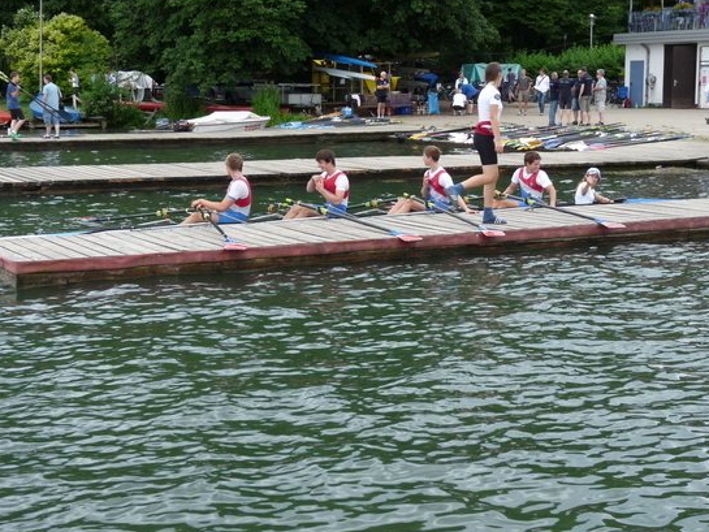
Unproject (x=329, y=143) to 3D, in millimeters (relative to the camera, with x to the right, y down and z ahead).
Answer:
(-850, -4210, 35178)

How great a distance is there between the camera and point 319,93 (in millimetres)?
50511

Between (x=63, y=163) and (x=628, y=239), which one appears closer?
(x=628, y=239)

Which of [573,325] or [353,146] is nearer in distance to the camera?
[573,325]

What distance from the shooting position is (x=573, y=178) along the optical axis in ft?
79.6

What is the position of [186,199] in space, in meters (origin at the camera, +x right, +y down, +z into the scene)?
(-3.45, -1.36, 21.02)

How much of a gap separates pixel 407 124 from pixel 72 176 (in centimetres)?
1989

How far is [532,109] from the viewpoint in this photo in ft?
163

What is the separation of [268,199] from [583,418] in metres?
13.6

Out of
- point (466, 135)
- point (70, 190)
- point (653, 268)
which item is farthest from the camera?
point (466, 135)

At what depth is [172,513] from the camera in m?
6.66

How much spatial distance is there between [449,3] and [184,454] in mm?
40742

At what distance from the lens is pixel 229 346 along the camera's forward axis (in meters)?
10.3

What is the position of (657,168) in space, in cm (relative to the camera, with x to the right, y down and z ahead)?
(775, -250, 2602)

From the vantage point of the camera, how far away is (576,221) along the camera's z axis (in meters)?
15.8

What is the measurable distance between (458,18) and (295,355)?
40618mm

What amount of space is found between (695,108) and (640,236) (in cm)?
3548

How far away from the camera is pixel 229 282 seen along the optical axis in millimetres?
13126

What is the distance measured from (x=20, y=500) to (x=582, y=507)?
12.3ft

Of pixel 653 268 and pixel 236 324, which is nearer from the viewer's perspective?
pixel 236 324

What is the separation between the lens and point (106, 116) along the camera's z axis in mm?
41472

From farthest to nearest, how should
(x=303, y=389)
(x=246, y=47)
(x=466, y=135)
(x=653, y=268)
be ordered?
1. (x=246, y=47)
2. (x=466, y=135)
3. (x=653, y=268)
4. (x=303, y=389)

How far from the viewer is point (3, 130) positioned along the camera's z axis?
39.2 m
